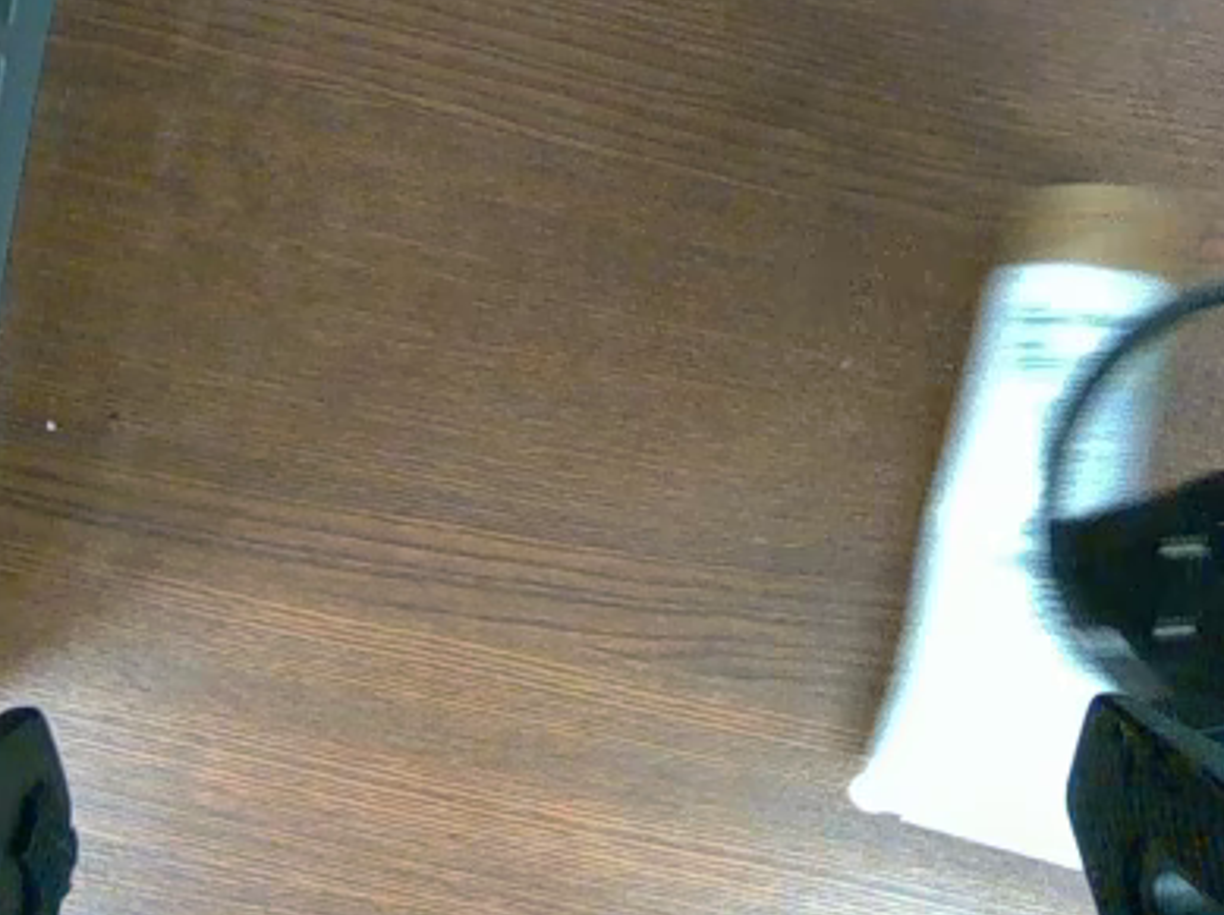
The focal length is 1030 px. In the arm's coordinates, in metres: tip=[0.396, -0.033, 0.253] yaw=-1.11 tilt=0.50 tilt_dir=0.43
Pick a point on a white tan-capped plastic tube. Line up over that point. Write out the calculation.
White tan-capped plastic tube: pixel (995, 690)
Spot straight below the gripper: (562, 525)
Offset right in the image: about 0.146 m
Offset up in the image: about -0.054 m
Image right, in the arm's axes = (cos(yaw), sin(yaw)) = (cos(-1.11), sin(-1.11)) = (0.445, -0.896)
Image up, in the arm's axes = (-sin(yaw), cos(yaw)) = (0.896, 0.445)
Move = offset right * image right + offset up * image up = 0.146 * (0.445, -0.896) + (-0.054) * (0.896, 0.445) = (0.017, -0.155) m
Goal = tip + move = (0.396, -0.033) + (0.017, -0.155) = (0.413, -0.188) m
Distance to move = sqrt(0.017^2 + (-0.155)^2) = 0.156 m
Lined up already (within 0.02 m)? 0.156 >= 0.02, so no
